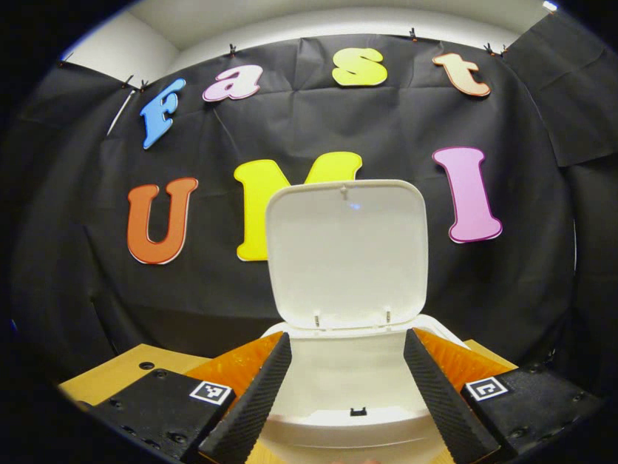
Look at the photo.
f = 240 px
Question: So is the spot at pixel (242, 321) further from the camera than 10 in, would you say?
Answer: yes

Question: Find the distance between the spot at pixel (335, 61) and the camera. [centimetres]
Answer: 63.1 cm

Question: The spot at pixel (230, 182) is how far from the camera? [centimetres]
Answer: 60.9 cm

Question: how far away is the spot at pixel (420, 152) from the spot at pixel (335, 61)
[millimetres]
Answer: 502 mm

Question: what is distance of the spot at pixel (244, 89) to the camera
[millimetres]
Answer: 648 mm

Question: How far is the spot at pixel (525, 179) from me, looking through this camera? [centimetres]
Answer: 45.9 cm

